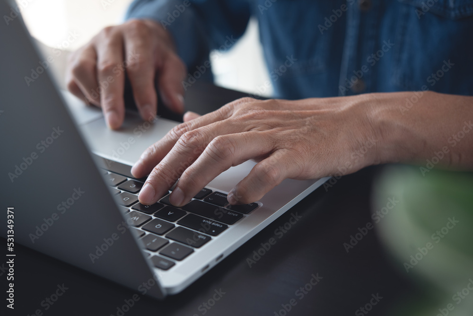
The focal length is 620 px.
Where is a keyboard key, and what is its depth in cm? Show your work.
Position in the image: (212, 212)
Endpoints: (184, 205), (239, 219)
Size in the image = √((239 − 184)² + (219 − 205)²) = 57 px
Actual size ≈ 4.0 cm
Distance from the camera = focal length × actual size / size in the image = 620 × 4.0 / 57 = 43.5 cm
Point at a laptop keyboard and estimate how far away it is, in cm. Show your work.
Position in the image: (170, 220)
Endpoints: (105, 181), (223, 231)
Size in the image = √((223 − 105)² + (231 − 181)²) = 128 px
Actual size ≈ 8.9 cm
Distance from the camera = focal length × actual size / size in the image = 620 × 8.9 / 128 = 43.1 cm
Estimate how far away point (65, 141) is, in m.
0.34
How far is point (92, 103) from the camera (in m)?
0.65
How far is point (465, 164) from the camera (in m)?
0.51
